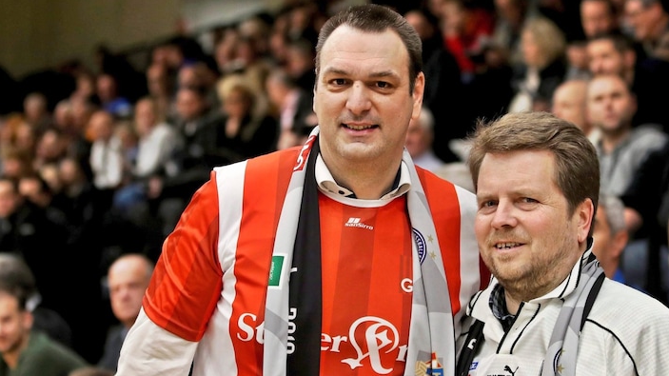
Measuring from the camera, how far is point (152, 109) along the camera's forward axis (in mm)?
11087

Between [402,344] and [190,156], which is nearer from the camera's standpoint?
[402,344]

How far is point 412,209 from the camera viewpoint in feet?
10.3

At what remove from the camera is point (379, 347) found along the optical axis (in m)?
2.97

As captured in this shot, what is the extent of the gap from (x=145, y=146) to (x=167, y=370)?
26.5ft

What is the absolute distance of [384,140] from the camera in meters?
3.04

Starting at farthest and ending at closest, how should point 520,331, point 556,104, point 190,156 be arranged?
point 190,156 > point 556,104 > point 520,331

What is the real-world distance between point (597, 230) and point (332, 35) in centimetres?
175

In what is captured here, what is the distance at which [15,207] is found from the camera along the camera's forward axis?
950 cm

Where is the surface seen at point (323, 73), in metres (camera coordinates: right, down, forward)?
(-0.03, -0.31, 3.09)

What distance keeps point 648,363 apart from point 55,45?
55.0ft

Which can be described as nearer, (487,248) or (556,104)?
(487,248)

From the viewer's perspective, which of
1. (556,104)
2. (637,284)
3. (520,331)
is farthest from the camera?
(556,104)

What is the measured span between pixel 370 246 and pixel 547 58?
5537 mm

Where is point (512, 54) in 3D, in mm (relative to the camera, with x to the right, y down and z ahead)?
(1514, -1133, 9819)

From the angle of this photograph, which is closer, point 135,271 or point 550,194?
point 550,194

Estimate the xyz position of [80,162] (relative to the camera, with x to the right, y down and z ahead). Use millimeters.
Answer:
(-2557, -259, 11678)

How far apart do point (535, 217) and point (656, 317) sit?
1.27ft

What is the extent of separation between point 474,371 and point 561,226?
421mm

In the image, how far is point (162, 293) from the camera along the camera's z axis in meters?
3.05

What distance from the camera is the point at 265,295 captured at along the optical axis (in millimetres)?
2991

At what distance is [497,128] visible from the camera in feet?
9.54

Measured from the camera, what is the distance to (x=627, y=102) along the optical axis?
20.9ft
